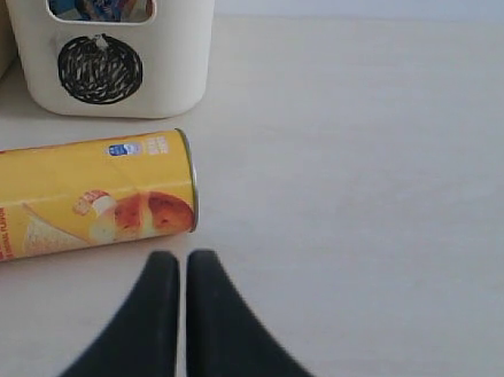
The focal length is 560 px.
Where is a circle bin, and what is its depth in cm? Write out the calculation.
Location: (163, 48)
Opposite edges: (7, 2), (214, 2)
Apparent size = 214 - 7 = 207 px
True size ~ 15.7 cm
Distance = focal length * true size / apparent size = 560 * 15.7 / 207 = 42.5 cm
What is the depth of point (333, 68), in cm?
56.2
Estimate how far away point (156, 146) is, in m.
0.342
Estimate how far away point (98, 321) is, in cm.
31.7
